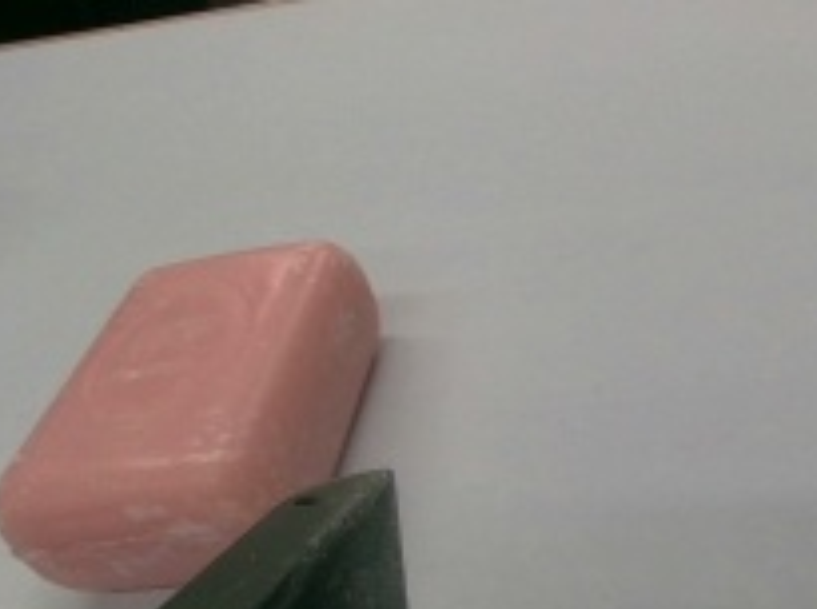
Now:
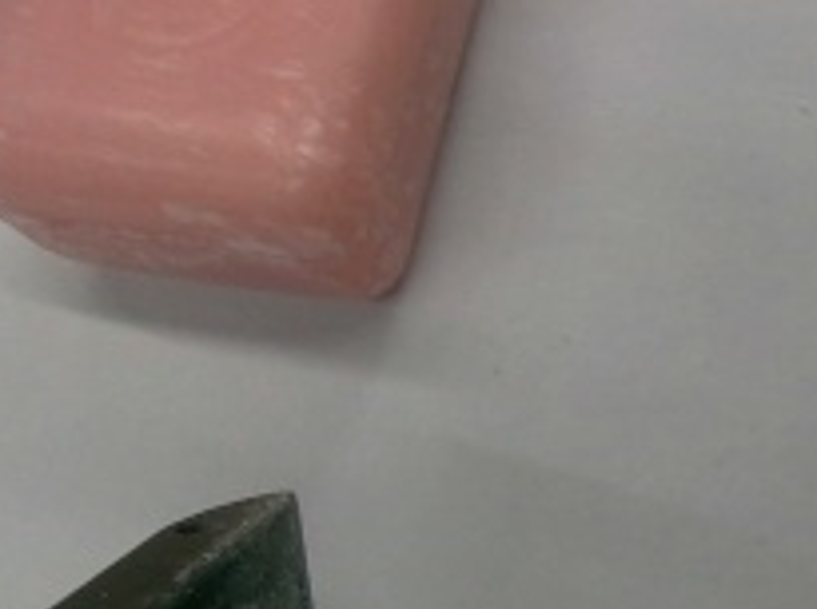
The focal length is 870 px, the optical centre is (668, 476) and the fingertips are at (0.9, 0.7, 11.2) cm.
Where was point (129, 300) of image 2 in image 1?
out of view
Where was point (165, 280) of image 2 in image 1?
[135, 594]
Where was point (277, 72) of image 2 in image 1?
[205, 413]
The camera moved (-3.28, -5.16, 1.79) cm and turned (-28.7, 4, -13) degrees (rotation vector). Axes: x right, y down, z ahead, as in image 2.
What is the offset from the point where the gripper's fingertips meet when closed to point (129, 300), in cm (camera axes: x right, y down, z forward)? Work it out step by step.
In image 1: out of view, so can't triangulate
Depth by eye: about 12.4 cm
Right of the camera = (x - centre x) * depth / focal length = (129 - 668) * 12.4 / 870 = -7.7 cm
Down from the camera = (y - centre y) * depth / focal length = (300 - 476) * 12.4 / 870 = -2.5 cm
From the fingertips = (right, down, depth) - fingertips = (-7.7, -2.5, 12.4) - (0.9, 0.7, 11.2) = (-8.6, -3.2, 1.2) cm
Between the fingers? no
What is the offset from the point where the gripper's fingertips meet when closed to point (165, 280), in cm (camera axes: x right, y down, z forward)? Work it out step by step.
In image 1: (135, 594)
Lens distortion: small
Without the rotation = (135, 594) rotated by (28.7, -4, 13) degrees = (26, -17)
Shift in y = -17 - 280 = -297 px
Pixels from centre = -17 - 476 = -493 px
Depth = (focal length * move down - pixels from centre * move ahead) / shift = (870 * (-5.16) - (-493) * 1.79) / (-297) = (-4489.2 - (-882.47)) / (-297) = -3606.73 / (-297) = 12.1 cm
Right of the camera = (x - centre x) * depth / focal length = (165 - 668) * 12.1 / 870 = -7.0 cm
Down from the camera = (y - centre y) * depth / focal length = (280 - 476) * 12.1 / 870 = -2.7 cm
From the fingertips = (right, down, depth) - fingertips = (-7.0, -2.7, 12.1) - (0.9, 0.7, 11.2) = (-7.9, -3.4, 0.9) cm
Between the fingers? no
